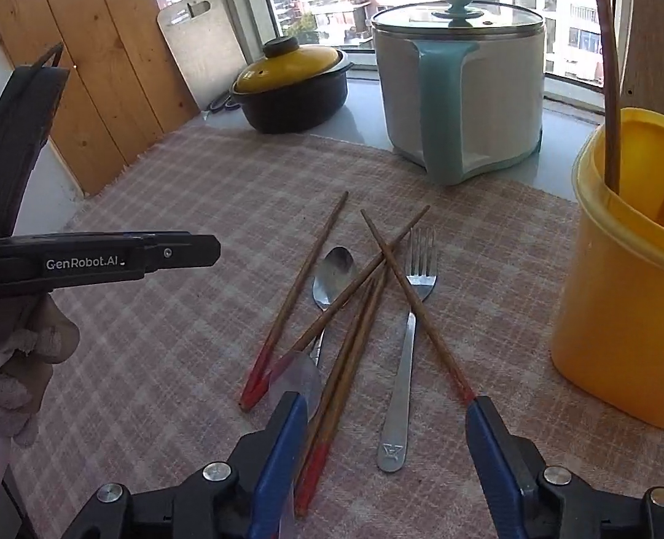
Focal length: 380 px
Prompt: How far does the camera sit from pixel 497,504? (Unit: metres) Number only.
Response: 0.070

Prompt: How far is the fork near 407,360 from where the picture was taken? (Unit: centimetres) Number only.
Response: 23.3

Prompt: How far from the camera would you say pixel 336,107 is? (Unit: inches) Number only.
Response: 19.3

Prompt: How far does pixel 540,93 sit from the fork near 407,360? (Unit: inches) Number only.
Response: 11.2

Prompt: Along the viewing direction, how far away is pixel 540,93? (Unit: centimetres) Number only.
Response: 29.7

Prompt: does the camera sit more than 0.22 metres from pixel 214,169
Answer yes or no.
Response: yes

